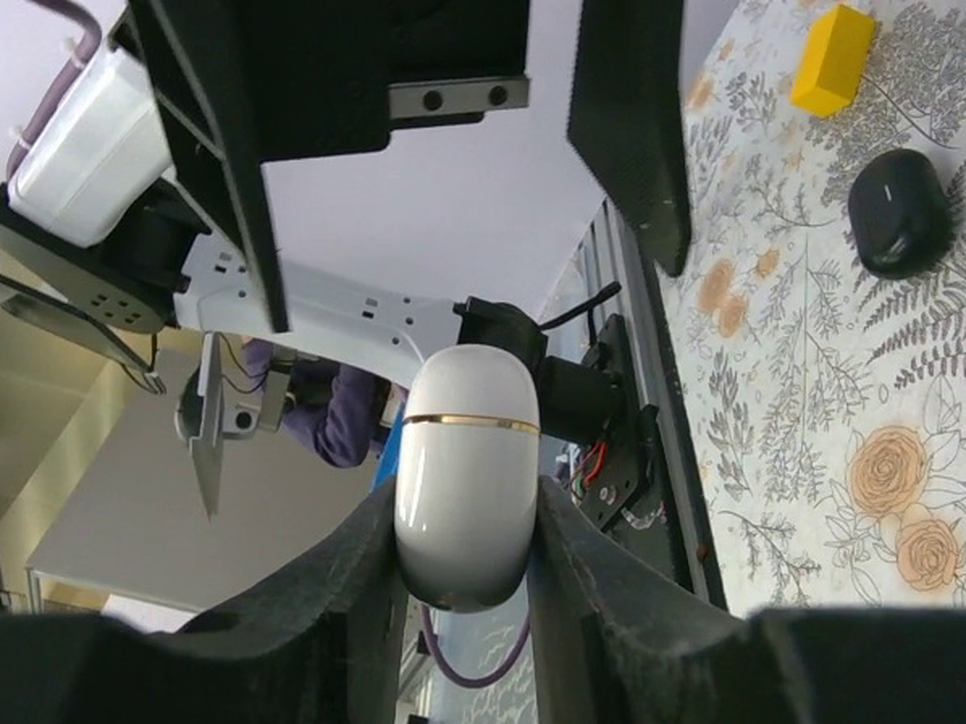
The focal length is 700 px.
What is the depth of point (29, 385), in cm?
340.6
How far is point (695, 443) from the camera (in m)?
0.441
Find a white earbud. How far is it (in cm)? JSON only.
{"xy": [472, 419], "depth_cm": 10.4}
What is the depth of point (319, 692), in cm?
5.3
